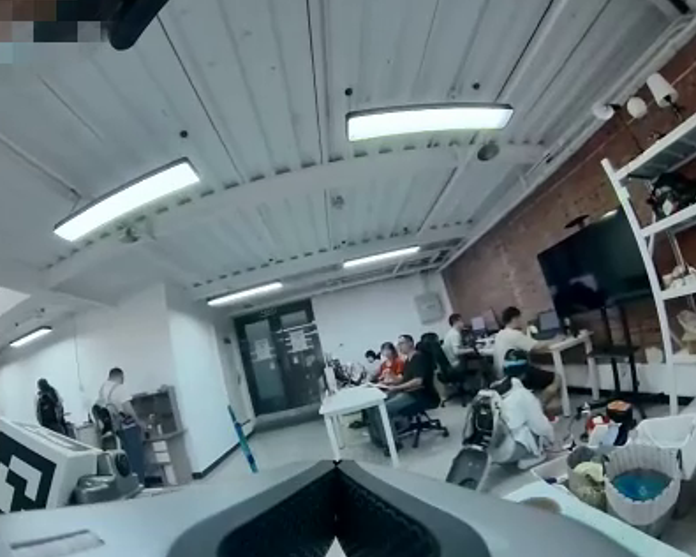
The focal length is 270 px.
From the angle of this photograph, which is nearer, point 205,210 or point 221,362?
point 205,210

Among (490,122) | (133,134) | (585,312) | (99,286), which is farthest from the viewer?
(99,286)

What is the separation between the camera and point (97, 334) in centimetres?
321.2

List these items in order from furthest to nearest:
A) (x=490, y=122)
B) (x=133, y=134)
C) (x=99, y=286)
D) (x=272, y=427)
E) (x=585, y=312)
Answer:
(x=272, y=427) → (x=99, y=286) → (x=585, y=312) → (x=490, y=122) → (x=133, y=134)

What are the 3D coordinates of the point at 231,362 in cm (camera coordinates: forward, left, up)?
(444.6, 214.0, -146.9)

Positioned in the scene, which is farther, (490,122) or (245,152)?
(245,152)

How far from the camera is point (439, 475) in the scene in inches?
70.43

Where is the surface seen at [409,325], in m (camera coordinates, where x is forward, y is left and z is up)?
(4.687, -1.117, -0.818)

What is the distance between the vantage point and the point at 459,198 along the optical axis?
3726 mm

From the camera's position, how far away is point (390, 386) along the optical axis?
2.854m

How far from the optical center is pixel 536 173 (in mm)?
2864

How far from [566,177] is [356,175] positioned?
7.516 feet

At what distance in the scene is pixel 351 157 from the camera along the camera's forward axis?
2.523m

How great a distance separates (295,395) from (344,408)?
254.6 centimetres

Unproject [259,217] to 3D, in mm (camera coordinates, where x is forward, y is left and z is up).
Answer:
(3010, 994, 715)

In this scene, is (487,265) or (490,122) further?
(487,265)

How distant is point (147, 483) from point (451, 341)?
4892mm

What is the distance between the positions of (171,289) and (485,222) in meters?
4.976

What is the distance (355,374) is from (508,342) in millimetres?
1944

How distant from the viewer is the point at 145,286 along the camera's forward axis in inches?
136.38

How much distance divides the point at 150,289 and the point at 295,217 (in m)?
2.433

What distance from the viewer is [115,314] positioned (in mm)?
3315

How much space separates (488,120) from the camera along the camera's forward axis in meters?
1.777
